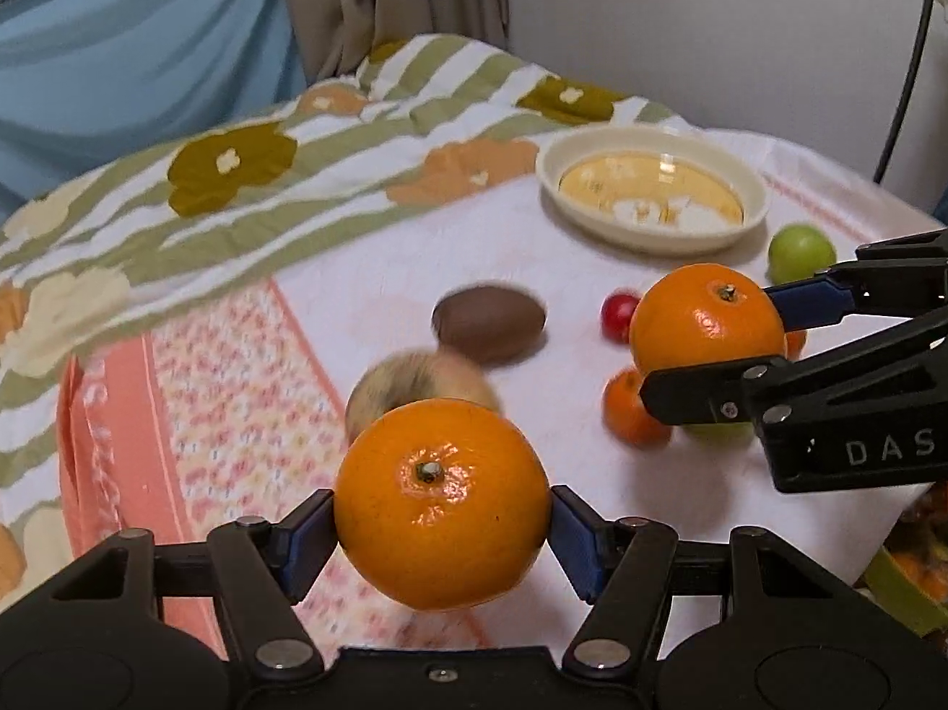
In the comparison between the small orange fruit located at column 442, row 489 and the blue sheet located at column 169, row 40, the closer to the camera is the small orange fruit.
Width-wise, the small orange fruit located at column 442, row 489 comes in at 5.6 cm.
